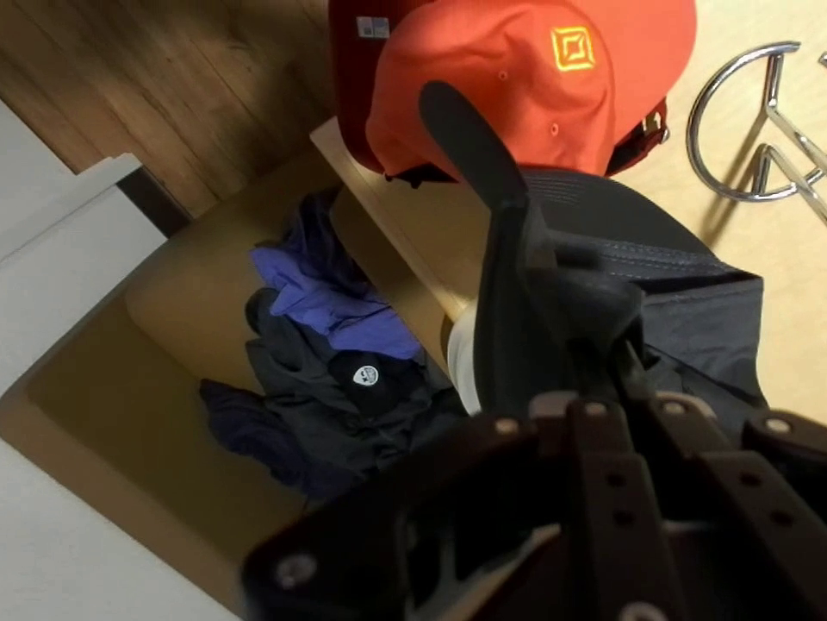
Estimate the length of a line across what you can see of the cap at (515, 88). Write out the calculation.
Actual span ~ 26.6 cm
Endpoints: (336, 88), (669, 88)
Span in the image = 669 - 336 = 333 px
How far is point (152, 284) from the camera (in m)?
1.096
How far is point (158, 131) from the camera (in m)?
1.401
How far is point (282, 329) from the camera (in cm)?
93.7
